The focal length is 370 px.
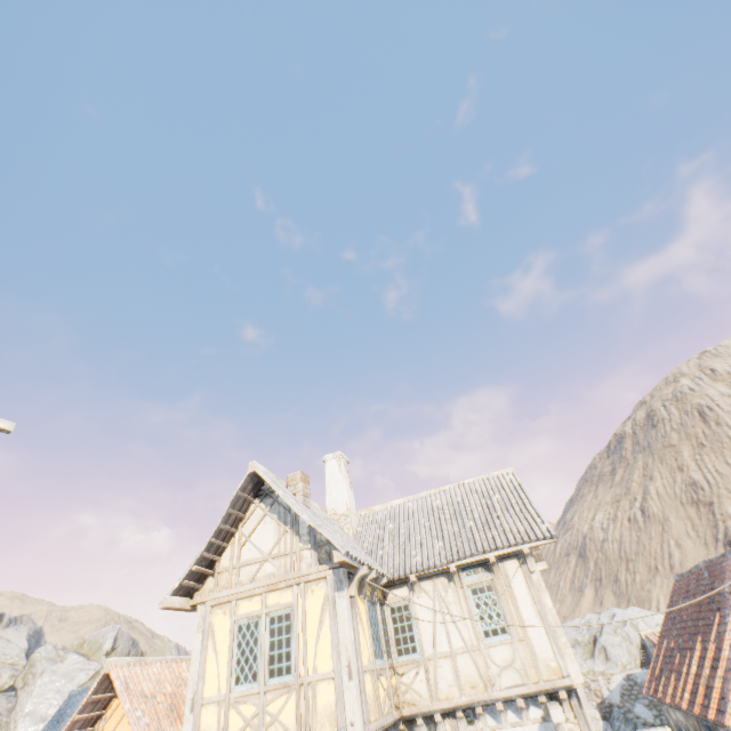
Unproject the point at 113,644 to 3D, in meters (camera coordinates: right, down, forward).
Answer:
(-23.45, 26.00, 34.03)

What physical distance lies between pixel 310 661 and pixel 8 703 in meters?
39.8

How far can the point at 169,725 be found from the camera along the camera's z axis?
389 inches

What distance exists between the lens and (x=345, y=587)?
875cm

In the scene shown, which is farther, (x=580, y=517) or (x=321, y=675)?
(x=580, y=517)

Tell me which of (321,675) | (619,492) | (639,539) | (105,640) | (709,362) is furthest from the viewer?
(709,362)

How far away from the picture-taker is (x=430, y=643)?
1002 centimetres

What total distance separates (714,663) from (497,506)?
593cm

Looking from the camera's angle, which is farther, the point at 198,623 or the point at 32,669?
the point at 32,669

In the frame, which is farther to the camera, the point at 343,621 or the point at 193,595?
the point at 193,595

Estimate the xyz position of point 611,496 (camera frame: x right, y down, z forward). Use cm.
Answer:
(4802, 2552, 7131)

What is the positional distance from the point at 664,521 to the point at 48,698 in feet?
239

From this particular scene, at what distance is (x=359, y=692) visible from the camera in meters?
7.65

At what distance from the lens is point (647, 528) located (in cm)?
5512

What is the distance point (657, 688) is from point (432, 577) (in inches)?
343

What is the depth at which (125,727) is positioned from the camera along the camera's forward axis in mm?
10055

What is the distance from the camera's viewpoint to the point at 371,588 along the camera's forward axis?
10.2 metres

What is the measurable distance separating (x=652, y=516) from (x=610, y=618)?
1441 inches

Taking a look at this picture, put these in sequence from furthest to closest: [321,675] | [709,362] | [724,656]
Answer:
1. [709,362]
2. [724,656]
3. [321,675]

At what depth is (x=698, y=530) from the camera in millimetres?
47625

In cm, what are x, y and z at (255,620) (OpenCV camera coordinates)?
(-269, 622, 891)

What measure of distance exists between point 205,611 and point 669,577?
59185 millimetres

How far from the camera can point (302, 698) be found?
303 inches
